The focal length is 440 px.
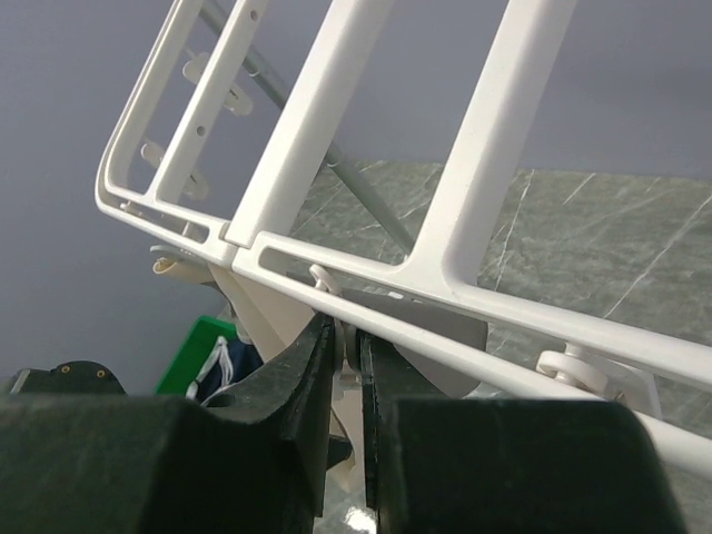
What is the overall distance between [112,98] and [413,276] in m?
0.861

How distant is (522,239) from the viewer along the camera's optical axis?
2.035 feet

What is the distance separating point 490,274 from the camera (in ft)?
2.034

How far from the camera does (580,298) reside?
526 mm

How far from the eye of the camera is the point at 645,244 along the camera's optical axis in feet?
1.697

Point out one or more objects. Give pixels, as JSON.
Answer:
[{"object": "small white clip", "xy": [344, 347]}]

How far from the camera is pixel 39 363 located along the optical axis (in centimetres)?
77.7

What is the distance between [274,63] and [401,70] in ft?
1.039

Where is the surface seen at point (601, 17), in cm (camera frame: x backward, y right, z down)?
(-43.8, 24.0, -25.1)

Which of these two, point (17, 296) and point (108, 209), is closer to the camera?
point (108, 209)

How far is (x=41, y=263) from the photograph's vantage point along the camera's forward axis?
750mm

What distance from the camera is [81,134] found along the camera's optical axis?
750 millimetres

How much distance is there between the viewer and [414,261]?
0.105 m

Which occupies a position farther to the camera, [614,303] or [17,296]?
[17,296]

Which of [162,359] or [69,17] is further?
[162,359]

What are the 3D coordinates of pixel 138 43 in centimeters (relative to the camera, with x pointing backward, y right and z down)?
(-77.7, -40.6, -39.7)

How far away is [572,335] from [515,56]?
0.070 metres

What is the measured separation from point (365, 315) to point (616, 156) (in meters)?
0.586
